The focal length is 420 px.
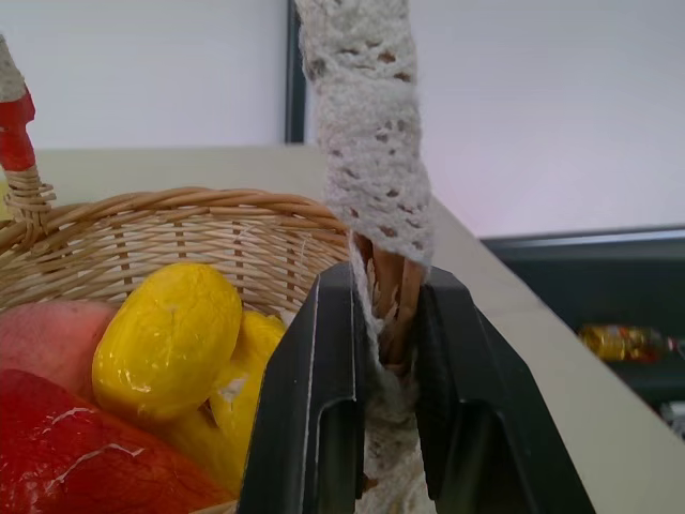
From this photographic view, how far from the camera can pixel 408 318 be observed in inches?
2.70

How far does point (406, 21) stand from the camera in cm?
6.4

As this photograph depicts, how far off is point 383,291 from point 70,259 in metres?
0.217

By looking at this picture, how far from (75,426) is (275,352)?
93mm

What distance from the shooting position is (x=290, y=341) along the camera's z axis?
65 mm

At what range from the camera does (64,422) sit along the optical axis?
0.121m

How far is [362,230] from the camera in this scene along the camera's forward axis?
6.6cm

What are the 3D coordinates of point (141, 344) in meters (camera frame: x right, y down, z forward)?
(-0.076, 0.034, 0.165)

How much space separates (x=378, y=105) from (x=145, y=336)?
0.143 meters

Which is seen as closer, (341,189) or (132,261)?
(341,189)

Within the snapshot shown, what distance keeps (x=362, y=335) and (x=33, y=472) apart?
0.360 feet

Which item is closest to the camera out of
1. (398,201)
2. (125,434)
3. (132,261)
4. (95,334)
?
(398,201)

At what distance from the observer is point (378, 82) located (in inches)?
2.51

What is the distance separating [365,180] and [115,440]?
112 mm

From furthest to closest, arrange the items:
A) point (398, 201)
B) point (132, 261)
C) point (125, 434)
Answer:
point (132, 261) > point (125, 434) > point (398, 201)

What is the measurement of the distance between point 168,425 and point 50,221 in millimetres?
122

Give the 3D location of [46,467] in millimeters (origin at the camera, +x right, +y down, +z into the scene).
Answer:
(-80, 58, 115)

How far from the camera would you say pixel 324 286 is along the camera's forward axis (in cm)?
7.3

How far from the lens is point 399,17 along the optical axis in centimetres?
6.3

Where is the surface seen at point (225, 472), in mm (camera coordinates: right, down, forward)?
(-45, 86, 168)

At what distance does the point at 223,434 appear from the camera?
174mm

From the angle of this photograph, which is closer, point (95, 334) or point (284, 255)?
point (95, 334)

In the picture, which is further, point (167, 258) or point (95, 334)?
point (167, 258)
